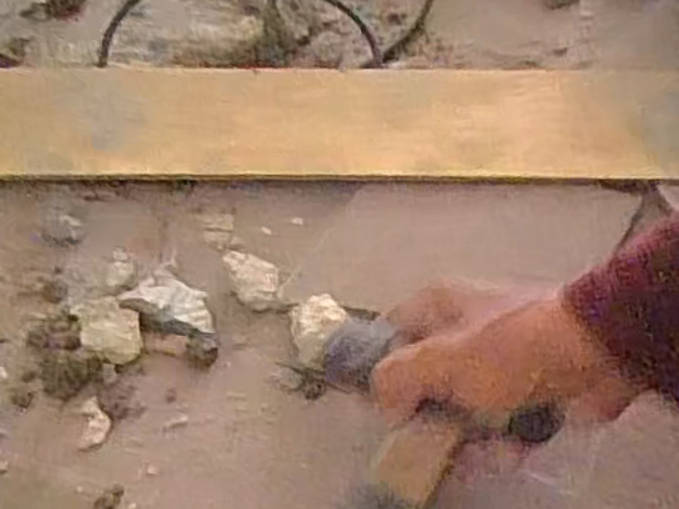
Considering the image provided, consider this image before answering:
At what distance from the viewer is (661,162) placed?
553mm

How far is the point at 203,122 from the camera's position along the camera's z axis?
0.549m

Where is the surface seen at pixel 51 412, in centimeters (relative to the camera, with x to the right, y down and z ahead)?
(-14.7, 8.0, 45.6)

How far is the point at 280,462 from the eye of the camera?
448 millimetres

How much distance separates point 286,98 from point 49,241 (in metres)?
0.168

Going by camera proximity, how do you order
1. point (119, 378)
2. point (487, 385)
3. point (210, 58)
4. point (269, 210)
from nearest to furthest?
point (487, 385), point (119, 378), point (269, 210), point (210, 58)

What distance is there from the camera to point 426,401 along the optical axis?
0.384 meters

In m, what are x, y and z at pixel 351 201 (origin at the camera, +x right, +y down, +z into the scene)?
(0.007, -0.031, 0.537)

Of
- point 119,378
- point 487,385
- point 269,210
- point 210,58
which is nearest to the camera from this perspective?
point 487,385

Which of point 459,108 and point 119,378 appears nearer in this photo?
point 119,378

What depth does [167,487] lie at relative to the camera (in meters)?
0.437

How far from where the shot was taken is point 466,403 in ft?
1.245

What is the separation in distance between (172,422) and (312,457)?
0.242 ft

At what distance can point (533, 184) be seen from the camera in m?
0.539

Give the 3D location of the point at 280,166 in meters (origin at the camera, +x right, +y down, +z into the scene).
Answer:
(-0.035, -0.052, 0.535)

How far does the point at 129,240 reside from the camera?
519 mm

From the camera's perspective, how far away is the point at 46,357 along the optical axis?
1.546 feet

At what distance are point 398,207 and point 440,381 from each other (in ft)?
0.599

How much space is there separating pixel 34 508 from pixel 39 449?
30 millimetres

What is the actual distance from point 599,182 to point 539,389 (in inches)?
8.12

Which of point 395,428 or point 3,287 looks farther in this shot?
point 3,287

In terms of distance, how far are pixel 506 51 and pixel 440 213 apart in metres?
0.157

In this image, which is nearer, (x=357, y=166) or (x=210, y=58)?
(x=357, y=166)
